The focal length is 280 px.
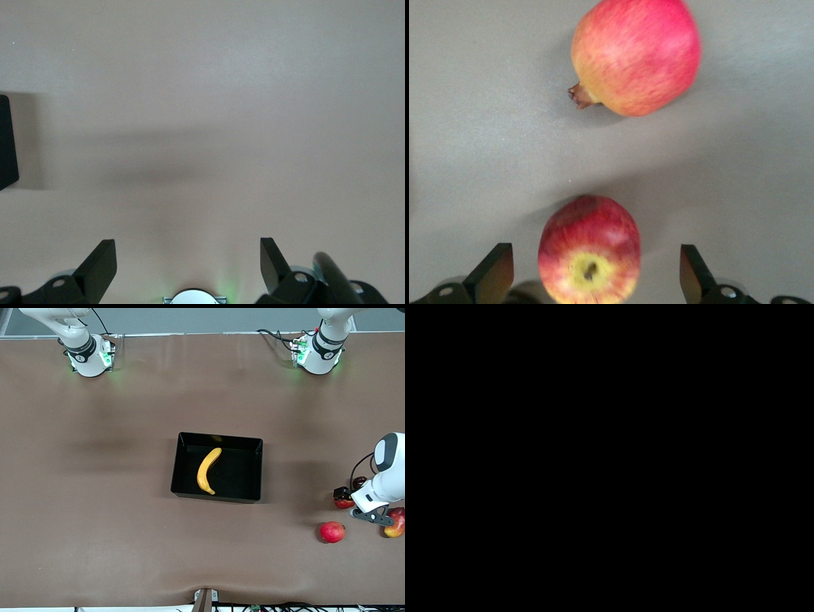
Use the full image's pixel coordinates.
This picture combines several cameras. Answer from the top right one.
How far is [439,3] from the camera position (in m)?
0.207

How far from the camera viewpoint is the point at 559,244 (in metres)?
0.169

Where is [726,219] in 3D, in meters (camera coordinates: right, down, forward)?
(0.095, 0.056, 0.233)

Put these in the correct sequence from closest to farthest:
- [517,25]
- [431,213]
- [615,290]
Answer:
[615,290]
[517,25]
[431,213]

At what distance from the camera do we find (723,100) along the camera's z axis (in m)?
0.218

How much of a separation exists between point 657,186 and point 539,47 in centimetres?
14.0

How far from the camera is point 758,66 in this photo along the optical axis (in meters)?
0.214

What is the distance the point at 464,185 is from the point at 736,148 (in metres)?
0.218

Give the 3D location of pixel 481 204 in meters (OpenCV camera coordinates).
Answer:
(-0.105, 0.043, 0.230)

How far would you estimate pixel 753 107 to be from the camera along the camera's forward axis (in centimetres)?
21.8

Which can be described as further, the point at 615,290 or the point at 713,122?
the point at 713,122

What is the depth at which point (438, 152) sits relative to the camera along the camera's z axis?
0.733 ft

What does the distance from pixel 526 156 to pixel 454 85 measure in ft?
0.248

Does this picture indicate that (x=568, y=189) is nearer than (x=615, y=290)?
No

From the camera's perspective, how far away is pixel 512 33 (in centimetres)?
21.0

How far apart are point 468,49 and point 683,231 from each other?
8.66 inches

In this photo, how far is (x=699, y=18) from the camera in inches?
8.21

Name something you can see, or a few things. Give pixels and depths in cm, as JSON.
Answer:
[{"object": "evenly red round fruit", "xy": [635, 49], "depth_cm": 14.3}, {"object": "small red-and-yellow streaked apple", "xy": [590, 254], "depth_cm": 16.8}]
